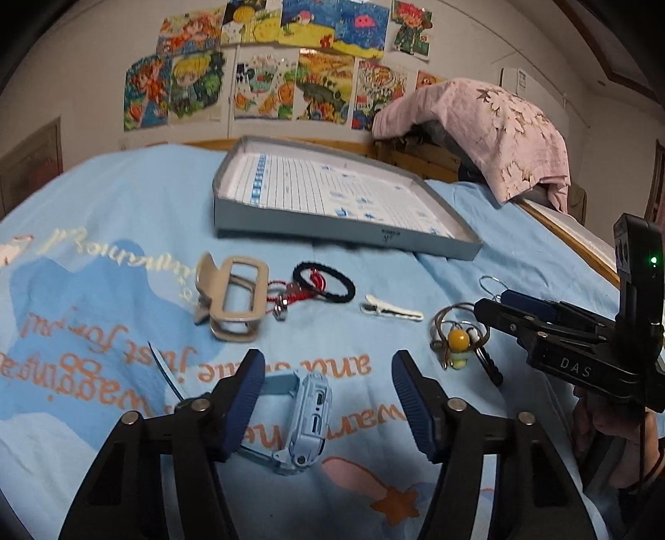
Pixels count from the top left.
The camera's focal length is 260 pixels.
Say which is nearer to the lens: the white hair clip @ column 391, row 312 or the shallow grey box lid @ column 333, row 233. white hair clip
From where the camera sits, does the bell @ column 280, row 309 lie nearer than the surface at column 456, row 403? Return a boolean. false
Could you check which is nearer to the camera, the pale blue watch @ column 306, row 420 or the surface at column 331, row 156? pale blue watch @ column 306, row 420
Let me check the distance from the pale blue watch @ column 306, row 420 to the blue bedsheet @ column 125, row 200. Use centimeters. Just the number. 28.1
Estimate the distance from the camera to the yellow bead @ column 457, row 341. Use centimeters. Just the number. 17.1
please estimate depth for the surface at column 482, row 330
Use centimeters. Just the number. 19.9
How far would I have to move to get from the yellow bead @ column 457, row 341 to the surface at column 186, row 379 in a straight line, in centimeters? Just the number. 18.5
